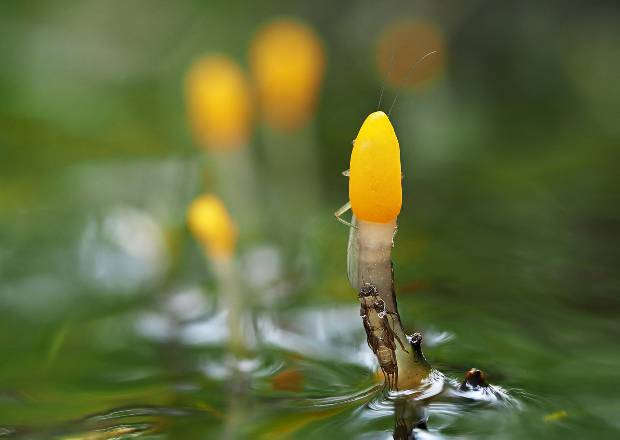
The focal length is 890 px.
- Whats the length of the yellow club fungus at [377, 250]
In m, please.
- 0.023 m
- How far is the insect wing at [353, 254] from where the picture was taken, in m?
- 0.075 m
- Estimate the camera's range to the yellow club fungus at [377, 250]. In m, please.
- 0.072 m
